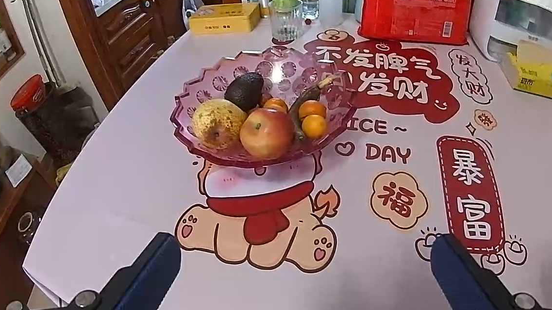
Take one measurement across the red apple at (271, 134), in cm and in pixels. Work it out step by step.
Real span: about 6.8 cm
Endpoints: (242, 125), (292, 142)
Apparent span = sqrt((292 - 242)^2 + (142 - 125)^2) = 53 px
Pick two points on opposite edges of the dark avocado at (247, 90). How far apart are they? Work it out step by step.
Real span: about 5.2 cm
Endpoints: (233, 81), (260, 98)
Apparent span = sqrt((260 - 233)^2 + (98 - 81)^2) = 32 px
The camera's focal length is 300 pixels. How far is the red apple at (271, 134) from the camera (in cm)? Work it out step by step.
Depth = focal length * real span / apparent span = 300 * 6.8 / 53 = 38.5 cm
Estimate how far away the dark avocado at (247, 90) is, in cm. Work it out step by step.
Depth = focal length * real span / apparent span = 300 * 5.2 / 32 = 48.8 cm
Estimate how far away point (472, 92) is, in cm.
54.5
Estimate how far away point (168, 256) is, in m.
0.097
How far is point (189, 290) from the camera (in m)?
0.311
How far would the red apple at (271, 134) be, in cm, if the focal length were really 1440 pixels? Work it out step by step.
Depth = focal length * real span / apparent span = 1440 * 6.8 / 53 = 184.8 cm
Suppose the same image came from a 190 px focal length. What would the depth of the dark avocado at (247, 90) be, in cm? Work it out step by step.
Depth = focal length * real span / apparent span = 190 * 5.2 / 32 = 30.9 cm
